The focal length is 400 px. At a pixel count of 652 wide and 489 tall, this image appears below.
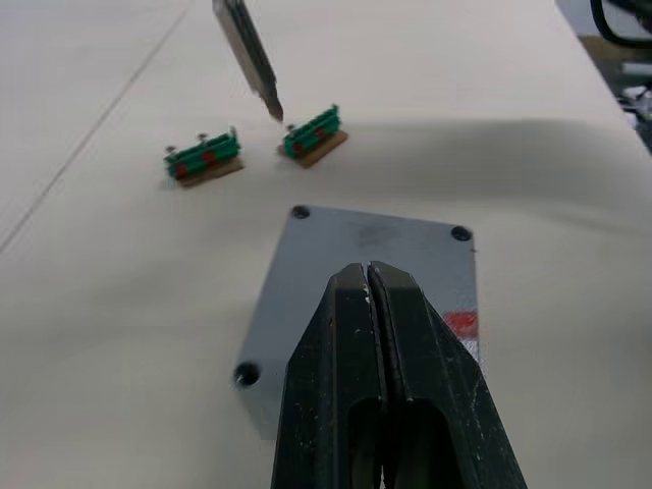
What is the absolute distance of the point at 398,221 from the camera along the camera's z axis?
0.15m

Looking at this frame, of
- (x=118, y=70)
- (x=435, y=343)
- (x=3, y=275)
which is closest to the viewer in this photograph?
(x=435, y=343)

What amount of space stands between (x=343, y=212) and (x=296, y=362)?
100 mm

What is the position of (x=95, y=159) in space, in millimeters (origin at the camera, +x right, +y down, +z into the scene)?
(-159, -59, 274)

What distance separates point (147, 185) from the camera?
255 mm

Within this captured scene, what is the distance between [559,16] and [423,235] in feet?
1.38

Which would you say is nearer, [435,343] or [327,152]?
[435,343]

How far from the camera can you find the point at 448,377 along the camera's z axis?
0.200ft

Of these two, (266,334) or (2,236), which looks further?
(2,236)

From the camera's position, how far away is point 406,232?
0.493 ft

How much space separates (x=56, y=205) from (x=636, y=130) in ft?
1.32

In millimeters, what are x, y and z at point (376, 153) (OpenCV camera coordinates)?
(34, -62, 272)

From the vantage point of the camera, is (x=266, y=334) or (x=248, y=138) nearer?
(x=266, y=334)

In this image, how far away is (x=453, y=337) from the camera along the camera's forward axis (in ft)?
0.22

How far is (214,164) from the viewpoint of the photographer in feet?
0.85

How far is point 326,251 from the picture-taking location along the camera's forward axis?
0.15 metres

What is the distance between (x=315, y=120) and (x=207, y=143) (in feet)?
0.24

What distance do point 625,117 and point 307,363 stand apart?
1.138 ft

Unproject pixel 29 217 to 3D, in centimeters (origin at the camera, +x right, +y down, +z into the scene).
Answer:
(-18.1, -1.6, 24.1)

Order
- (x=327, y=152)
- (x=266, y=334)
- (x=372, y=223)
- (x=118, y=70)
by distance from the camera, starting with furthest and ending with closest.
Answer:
1. (x=118, y=70)
2. (x=327, y=152)
3. (x=372, y=223)
4. (x=266, y=334)

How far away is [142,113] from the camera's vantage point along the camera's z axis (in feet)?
1.01

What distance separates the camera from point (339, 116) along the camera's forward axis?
302mm

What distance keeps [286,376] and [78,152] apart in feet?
0.94
